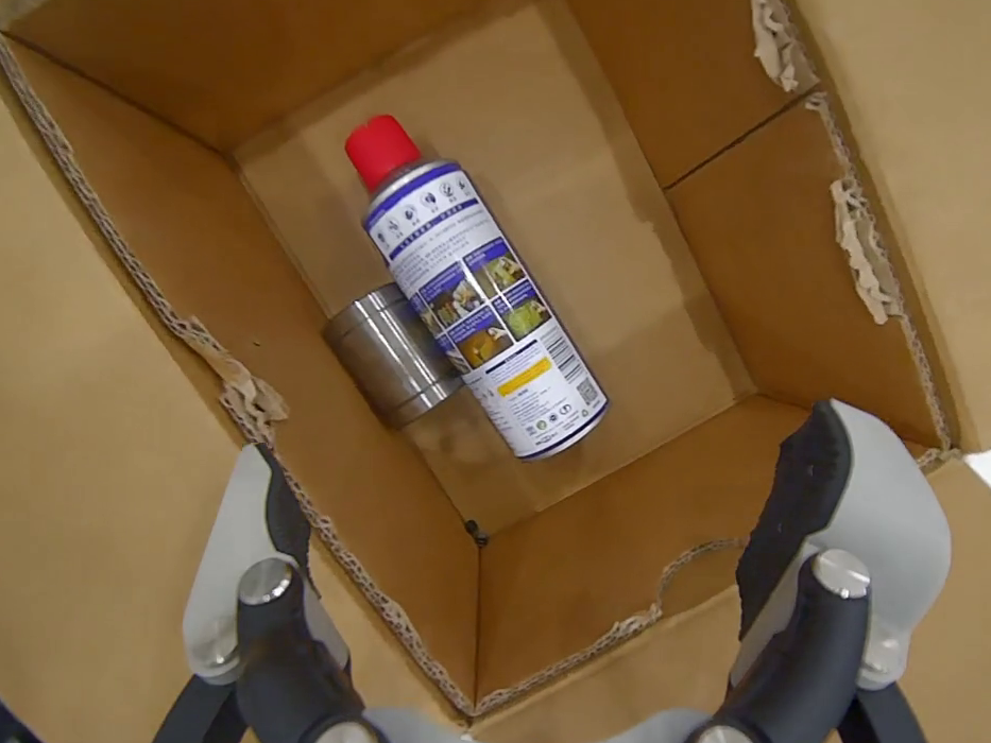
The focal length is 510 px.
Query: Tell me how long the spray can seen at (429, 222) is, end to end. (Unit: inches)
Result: 7.6 inches
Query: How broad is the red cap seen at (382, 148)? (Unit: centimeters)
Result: 3.1 centimeters
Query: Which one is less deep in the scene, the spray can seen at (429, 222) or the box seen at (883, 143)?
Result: the box
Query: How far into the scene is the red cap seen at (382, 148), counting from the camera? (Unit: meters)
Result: 0.251 meters
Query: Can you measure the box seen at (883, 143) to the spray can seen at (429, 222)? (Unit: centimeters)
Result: 19.0 centimeters
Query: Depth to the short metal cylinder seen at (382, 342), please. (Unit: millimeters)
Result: 269 millimeters
